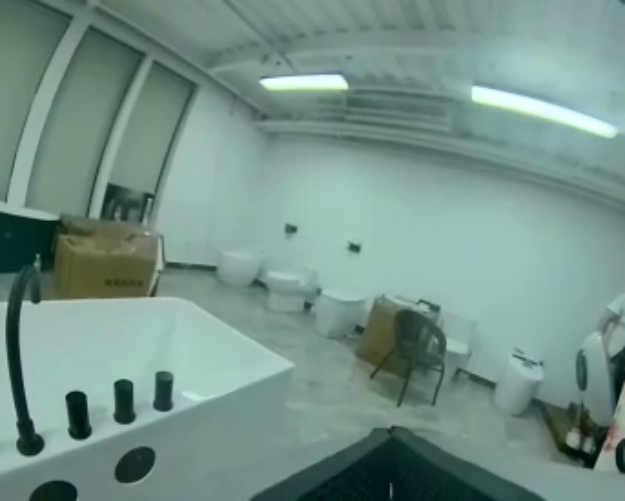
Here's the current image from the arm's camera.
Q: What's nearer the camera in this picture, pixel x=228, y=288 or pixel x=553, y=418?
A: Pixel x=553, y=418
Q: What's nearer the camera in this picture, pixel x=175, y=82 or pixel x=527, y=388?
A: Pixel x=527, y=388
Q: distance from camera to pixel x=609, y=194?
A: 1.90 m
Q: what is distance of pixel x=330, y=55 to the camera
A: 2.82 m
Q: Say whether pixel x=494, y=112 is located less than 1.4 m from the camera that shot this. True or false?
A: False
